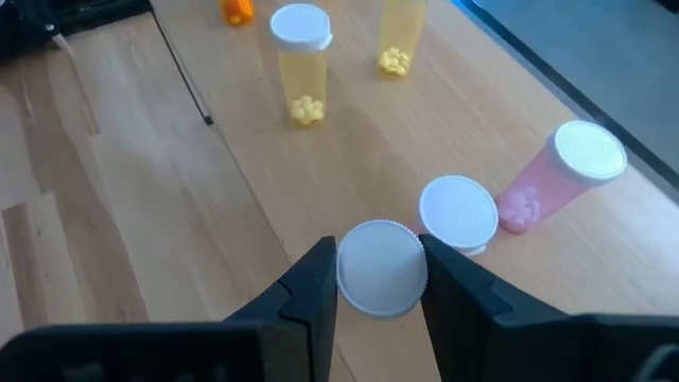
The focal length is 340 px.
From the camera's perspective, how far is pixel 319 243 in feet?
0.33

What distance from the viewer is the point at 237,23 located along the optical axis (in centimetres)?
23.7

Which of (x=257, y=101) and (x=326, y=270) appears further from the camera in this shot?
(x=257, y=101)

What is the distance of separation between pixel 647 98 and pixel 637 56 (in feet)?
0.92

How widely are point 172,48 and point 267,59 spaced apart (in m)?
0.07

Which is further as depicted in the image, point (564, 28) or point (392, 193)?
point (564, 28)

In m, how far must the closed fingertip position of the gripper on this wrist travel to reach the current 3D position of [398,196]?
0.08

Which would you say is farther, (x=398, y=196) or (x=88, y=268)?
(x=88, y=268)

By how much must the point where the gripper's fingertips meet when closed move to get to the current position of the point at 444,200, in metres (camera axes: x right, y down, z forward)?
(0.021, -0.016, 0.002)

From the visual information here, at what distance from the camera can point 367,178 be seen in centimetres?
18.7

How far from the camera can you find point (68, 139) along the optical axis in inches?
14.13

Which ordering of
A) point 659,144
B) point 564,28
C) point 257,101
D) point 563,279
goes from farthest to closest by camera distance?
point 564,28 > point 659,144 > point 257,101 > point 563,279

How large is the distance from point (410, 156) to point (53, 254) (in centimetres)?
32.6

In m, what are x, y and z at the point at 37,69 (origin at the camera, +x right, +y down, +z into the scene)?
(-0.364, -0.144, 0.401)

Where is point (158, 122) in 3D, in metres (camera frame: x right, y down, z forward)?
(-0.206, -0.076, 0.375)

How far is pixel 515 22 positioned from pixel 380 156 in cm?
201.3

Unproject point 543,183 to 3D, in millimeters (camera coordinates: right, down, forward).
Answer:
(81, -3, 140)

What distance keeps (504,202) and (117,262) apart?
31.8 centimetres

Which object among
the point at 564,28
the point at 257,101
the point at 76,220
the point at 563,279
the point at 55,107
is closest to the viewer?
the point at 563,279

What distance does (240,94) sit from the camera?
0.21 meters

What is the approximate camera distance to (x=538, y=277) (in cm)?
16.6

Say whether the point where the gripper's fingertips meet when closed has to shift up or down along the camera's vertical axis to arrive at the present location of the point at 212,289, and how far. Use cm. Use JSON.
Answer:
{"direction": "down", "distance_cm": 6.7}

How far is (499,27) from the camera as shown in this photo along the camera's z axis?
5.800 ft

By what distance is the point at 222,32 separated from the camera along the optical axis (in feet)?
0.76

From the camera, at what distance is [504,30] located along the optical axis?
175.6cm

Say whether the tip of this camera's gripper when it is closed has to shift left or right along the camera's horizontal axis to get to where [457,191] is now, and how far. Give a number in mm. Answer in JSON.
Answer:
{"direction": "right", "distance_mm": 26}

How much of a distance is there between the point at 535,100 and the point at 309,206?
15.9cm
